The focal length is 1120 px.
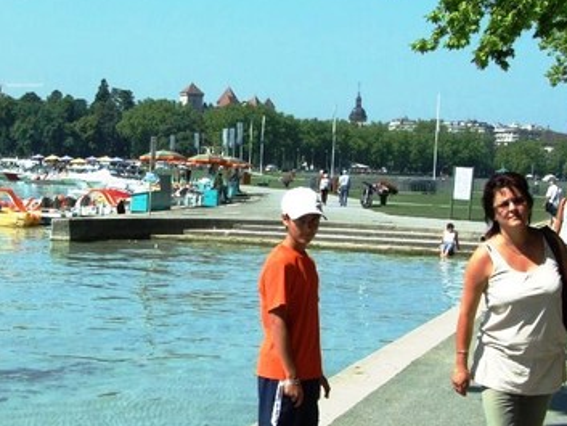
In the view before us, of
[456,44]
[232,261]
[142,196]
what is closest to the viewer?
[456,44]

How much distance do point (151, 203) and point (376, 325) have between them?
2311 centimetres

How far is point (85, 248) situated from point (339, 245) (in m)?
6.47

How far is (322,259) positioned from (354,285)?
546cm

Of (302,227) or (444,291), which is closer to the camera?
(302,227)

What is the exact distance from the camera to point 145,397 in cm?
1010

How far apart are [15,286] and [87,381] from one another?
8.60 metres

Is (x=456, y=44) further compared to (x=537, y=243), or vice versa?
(x=456, y=44)

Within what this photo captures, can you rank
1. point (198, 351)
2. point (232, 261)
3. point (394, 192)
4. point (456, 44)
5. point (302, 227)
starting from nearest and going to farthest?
point (302, 227), point (198, 351), point (456, 44), point (232, 261), point (394, 192)

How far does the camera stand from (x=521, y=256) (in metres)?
5.28

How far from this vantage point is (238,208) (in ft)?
132

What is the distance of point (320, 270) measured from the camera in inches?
893

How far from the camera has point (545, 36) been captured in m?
16.4

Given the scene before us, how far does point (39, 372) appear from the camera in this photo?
443 inches

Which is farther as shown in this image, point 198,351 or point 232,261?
point 232,261

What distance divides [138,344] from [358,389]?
15.7 feet

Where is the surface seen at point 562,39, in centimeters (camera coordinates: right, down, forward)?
(762, -474, 3133)

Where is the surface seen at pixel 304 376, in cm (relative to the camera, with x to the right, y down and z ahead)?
(10, 76, 521)

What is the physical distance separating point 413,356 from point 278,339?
571cm

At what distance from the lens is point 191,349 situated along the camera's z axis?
12812mm

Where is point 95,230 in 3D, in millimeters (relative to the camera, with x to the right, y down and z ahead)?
(-4991, 470, 29607)

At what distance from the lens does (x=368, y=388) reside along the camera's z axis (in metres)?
8.94

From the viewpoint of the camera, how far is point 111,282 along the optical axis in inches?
788
